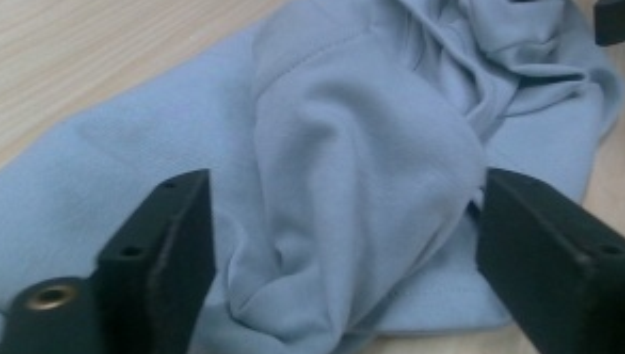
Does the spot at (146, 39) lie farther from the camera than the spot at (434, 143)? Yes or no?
yes
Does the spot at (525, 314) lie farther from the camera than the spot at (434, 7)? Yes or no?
no
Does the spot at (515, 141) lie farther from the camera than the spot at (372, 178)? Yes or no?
yes
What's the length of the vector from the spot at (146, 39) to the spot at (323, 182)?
0.160 m
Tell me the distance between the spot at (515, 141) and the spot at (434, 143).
0.077 m
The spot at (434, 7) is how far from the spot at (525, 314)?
0.146 m
